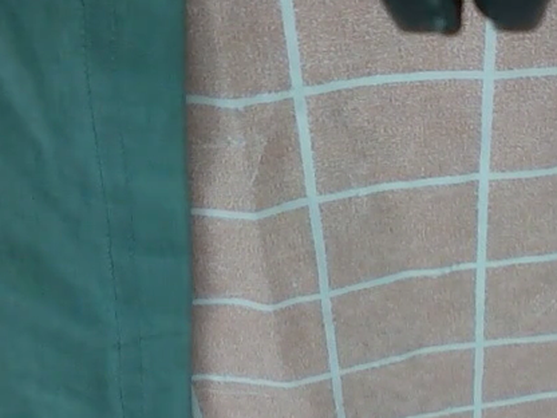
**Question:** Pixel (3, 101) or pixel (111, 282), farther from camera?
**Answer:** I'd go with pixel (111, 282).

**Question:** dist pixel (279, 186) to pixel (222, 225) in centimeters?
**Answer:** About 2.1 cm apart.

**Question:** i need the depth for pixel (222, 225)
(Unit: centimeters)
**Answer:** Pixel (222, 225) sits about 33.6 cm away.

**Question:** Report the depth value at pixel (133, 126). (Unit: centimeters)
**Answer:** Its depth is about 30.8 cm.

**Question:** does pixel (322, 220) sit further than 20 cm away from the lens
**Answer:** yes

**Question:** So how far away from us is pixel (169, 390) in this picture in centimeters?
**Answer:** Looks like 39.3 cm.

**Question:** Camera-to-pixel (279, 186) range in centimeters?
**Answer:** Approximately 32.6 cm.

